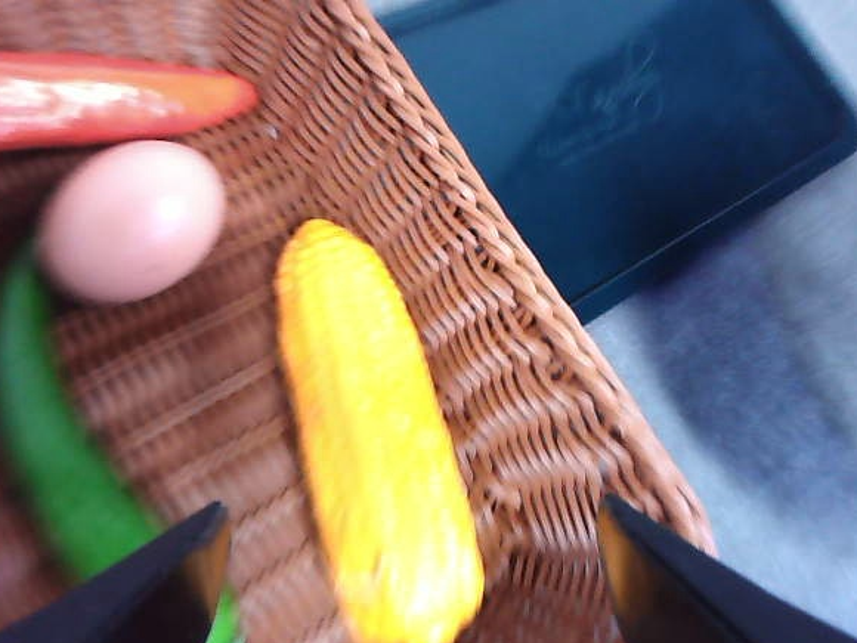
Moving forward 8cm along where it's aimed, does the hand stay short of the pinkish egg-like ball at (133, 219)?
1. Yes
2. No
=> 1
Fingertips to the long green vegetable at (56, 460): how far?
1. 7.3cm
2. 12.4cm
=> 2
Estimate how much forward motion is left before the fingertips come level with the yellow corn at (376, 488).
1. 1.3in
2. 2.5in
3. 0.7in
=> 2
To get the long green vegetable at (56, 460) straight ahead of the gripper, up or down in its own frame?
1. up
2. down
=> 2
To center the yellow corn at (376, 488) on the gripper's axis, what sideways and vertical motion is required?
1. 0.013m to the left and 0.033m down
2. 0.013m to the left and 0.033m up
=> 1
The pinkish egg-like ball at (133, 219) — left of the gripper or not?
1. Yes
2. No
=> 1
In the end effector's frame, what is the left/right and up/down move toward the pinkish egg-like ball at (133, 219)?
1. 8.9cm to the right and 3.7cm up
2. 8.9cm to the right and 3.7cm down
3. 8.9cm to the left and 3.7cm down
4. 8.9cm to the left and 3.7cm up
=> 4
